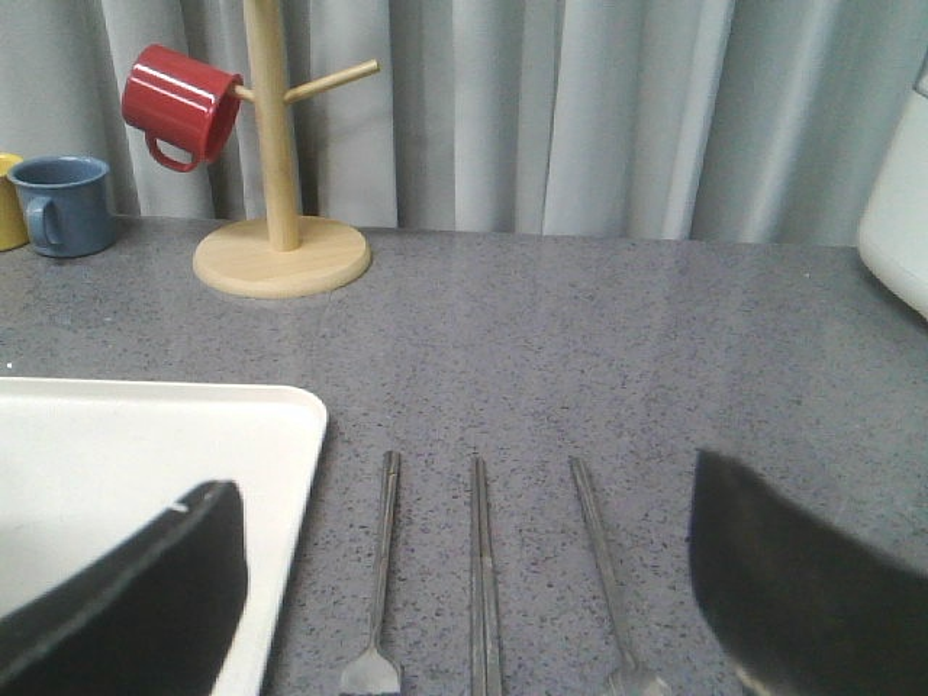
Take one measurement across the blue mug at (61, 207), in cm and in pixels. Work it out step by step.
Physical span ≈ 8.9 cm
Endpoints: (56, 157), (66, 256)
Apparent span = √((66 - 56)² + (256 - 157)²) = 100 px
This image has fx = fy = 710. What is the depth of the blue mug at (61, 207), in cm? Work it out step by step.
Distance = focal length × physical span / apparent span = 710 × 8.9 / 100 = 63.2 cm
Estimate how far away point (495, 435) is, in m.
0.43
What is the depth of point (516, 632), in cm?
31.6
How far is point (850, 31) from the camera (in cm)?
62.4
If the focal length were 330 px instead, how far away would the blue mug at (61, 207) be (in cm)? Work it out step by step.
Distance = focal length × physical span / apparent span = 330 × 8.9 / 100 = 29.4 cm
